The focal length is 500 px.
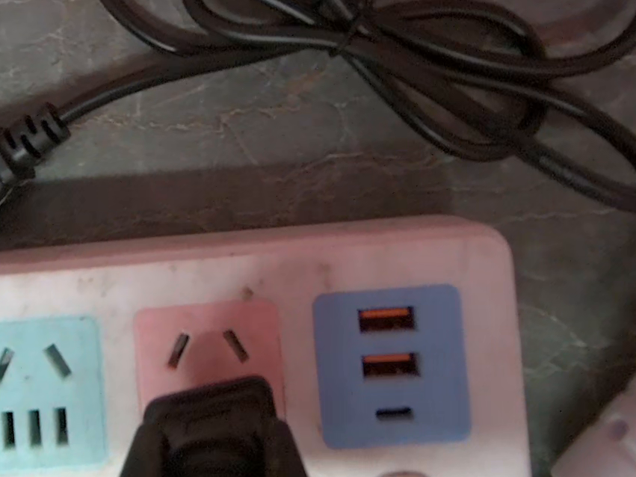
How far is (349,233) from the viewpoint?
12.5 cm

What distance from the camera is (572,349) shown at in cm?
16.8

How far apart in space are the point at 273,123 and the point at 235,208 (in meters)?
0.03

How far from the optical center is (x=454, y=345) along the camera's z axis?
129 mm

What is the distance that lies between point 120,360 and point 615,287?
141 mm

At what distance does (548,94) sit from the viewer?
148 mm

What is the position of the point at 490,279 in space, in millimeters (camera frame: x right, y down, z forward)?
(38, 8, 130)

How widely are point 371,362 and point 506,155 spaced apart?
6.5 cm

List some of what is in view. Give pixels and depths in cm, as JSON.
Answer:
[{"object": "blue USB block", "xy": [386, 364], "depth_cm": 12.8}, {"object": "black plug", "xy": [211, 469], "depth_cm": 8.3}, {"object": "power strip", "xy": [9, 285], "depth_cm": 11.0}]

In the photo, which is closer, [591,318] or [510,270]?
[510,270]

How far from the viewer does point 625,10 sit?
0.525 feet

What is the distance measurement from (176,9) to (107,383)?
0.320ft

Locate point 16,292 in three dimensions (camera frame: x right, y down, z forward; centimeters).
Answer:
(-7.2, 1.2, 11.0)

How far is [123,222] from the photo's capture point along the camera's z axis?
0.14m

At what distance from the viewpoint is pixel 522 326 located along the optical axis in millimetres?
165

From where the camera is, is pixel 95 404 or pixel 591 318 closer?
pixel 95 404

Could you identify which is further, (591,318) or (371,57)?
(591,318)

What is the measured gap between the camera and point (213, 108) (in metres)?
0.14
